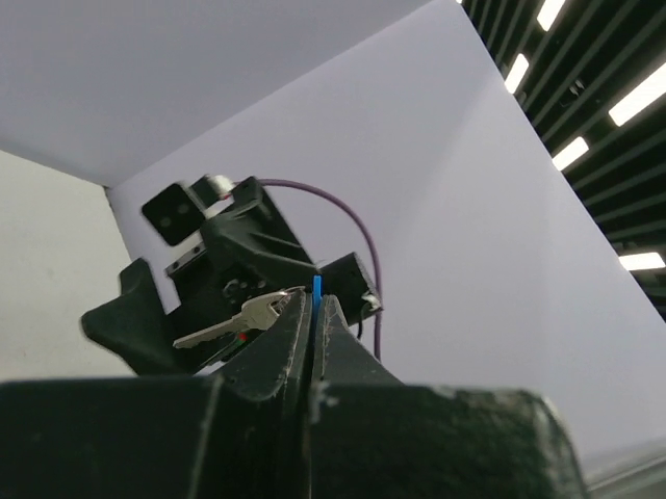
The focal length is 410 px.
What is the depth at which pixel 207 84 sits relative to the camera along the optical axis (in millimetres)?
860

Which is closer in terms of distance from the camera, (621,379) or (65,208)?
(621,379)

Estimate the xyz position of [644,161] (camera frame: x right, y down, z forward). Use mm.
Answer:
(1794, -529, 2311)

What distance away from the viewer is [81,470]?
1.16 inches

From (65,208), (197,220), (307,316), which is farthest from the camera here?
(65,208)

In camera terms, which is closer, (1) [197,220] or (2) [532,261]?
(1) [197,220]

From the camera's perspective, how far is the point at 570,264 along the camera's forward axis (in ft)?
2.669

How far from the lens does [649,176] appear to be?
2300mm

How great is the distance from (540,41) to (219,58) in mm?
2801

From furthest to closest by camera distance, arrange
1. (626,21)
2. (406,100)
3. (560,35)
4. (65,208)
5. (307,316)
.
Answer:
(560,35)
(626,21)
(406,100)
(65,208)
(307,316)

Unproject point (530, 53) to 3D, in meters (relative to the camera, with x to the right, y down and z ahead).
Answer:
(1.452, -1.463, 2.948)

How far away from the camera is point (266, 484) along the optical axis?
0.061 meters

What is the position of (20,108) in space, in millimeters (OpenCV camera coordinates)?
(-533, -250, 694)

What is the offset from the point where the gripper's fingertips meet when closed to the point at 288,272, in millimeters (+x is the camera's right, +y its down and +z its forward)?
(-19, -7, 82)

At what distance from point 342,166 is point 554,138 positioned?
2701 millimetres

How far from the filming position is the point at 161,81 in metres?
0.792

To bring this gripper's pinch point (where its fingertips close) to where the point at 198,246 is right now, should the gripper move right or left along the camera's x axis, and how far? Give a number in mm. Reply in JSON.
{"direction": "left", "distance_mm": 95}

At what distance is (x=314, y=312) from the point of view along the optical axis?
4.82 inches

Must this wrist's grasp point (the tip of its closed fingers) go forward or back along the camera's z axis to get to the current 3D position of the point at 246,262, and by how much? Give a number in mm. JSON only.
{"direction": "forward", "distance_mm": 58}

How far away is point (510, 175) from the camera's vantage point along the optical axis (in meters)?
0.860

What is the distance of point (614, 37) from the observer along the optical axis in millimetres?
2199

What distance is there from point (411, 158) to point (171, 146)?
576 millimetres

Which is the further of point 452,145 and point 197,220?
point 452,145

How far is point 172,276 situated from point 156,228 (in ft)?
0.154

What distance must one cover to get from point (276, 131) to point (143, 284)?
0.775 meters

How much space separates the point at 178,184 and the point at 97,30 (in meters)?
0.491

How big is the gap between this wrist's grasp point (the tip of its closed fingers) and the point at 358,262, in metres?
0.185
